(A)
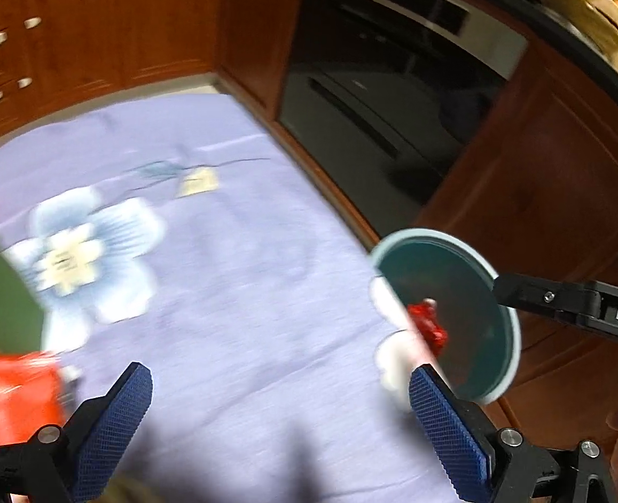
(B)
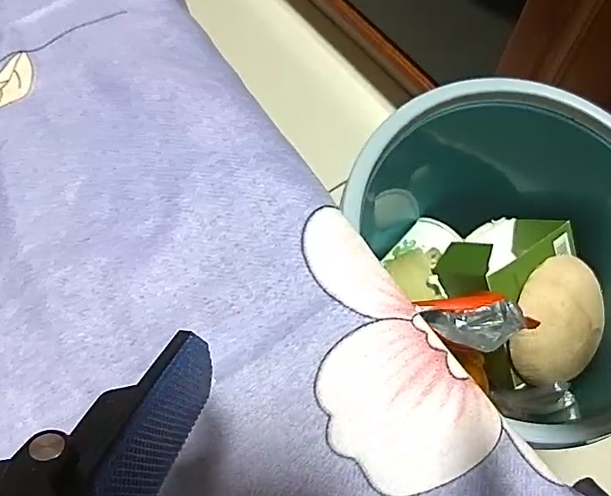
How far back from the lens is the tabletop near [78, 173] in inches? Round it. Roughly 9 inches.
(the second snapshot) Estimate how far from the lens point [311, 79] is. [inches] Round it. Roughly 35 inches.
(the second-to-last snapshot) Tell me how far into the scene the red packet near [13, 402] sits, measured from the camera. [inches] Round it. Roughly 4 inches.
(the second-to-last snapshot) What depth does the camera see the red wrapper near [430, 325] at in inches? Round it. Roughly 15 inches.
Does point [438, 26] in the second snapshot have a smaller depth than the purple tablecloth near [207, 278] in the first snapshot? No.
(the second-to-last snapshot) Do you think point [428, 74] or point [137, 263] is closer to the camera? Point [137, 263].
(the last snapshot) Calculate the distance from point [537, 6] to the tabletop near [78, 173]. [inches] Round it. Roughly 19 inches.
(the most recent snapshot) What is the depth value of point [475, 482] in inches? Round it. Roughly 7 inches.
